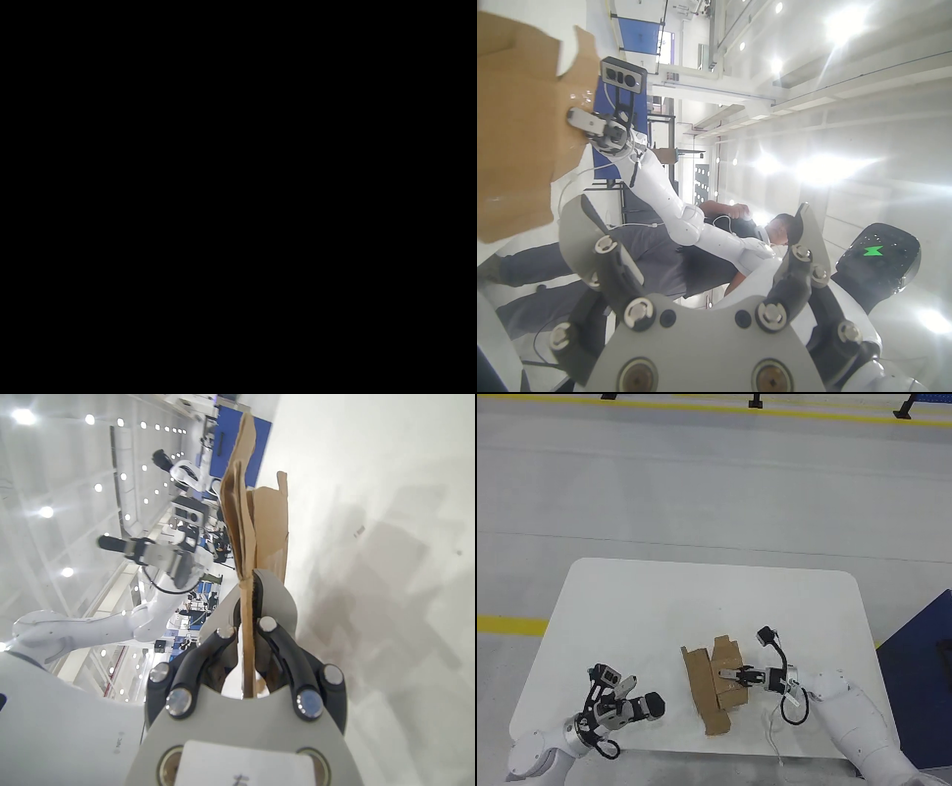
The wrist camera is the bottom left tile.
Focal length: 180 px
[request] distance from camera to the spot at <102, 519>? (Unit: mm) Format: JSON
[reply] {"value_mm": 4444}
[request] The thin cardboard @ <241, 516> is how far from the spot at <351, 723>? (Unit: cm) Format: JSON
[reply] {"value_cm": 18}
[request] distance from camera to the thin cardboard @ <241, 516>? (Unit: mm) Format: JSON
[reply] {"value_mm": 92}
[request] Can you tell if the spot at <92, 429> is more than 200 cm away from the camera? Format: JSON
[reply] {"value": true}
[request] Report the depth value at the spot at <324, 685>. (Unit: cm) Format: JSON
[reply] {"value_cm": 7}
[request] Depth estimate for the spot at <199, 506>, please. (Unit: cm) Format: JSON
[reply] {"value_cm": 32}
